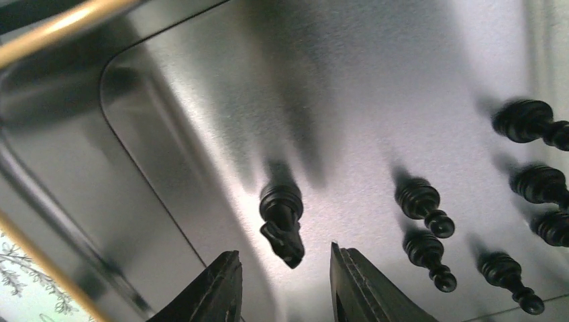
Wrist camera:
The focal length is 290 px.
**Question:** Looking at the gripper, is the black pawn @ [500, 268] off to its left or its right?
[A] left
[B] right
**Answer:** [B] right

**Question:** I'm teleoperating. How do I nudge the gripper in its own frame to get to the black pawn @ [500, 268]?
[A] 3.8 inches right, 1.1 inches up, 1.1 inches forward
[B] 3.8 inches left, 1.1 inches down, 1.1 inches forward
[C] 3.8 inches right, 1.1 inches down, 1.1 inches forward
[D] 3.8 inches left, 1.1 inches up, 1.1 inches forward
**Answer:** [C] 3.8 inches right, 1.1 inches down, 1.1 inches forward

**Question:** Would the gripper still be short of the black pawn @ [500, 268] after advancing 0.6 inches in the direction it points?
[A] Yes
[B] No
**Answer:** [A] Yes

